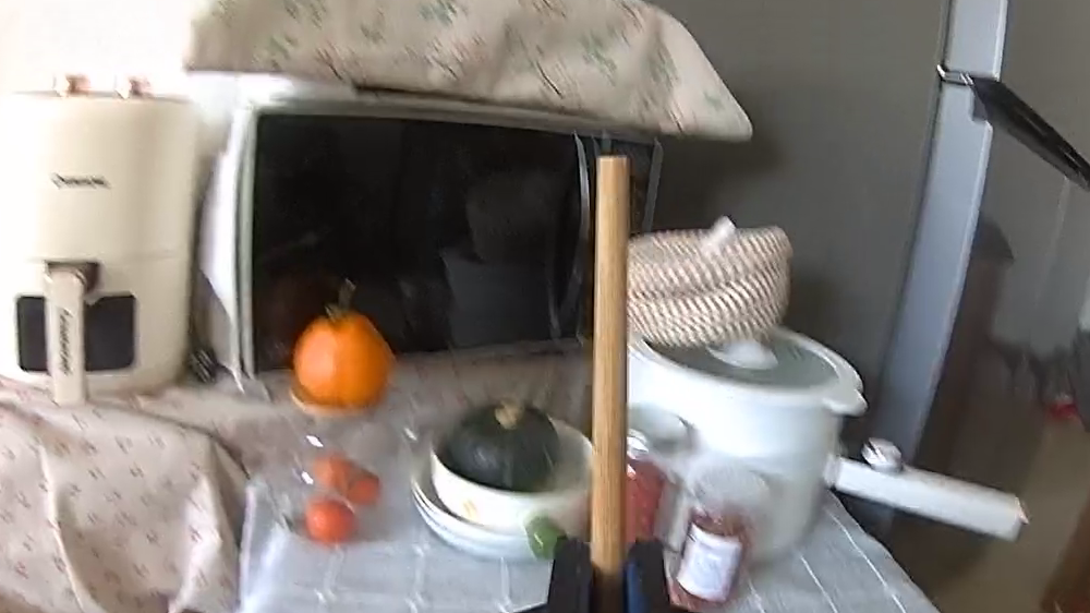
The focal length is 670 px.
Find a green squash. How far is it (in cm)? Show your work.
Pixel: (505, 445)
Opposite edges: (451, 429), (557, 460)
Size in the image = √((557 - 451)² + (460 - 429)²) = 110 px
Actual size ≈ 9.6 cm
Depth = focal length × actual size / size in the image = 670 × 9.6 / 110 = 58.5 cm
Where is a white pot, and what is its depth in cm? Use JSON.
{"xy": [765, 406], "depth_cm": 53.5}
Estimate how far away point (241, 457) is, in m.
0.574
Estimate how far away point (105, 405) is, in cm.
49.1
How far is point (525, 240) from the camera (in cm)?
68.1
